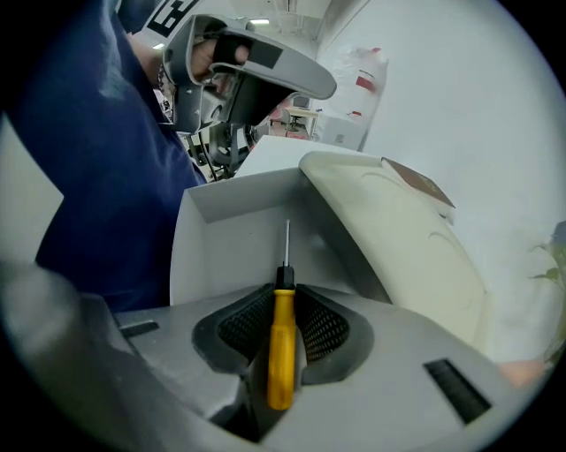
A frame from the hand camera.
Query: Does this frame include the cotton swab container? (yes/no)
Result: No.
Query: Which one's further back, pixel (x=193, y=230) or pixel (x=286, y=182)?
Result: Pixel (x=286, y=182).
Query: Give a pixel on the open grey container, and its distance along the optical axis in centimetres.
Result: (x=239, y=234), 15.4cm
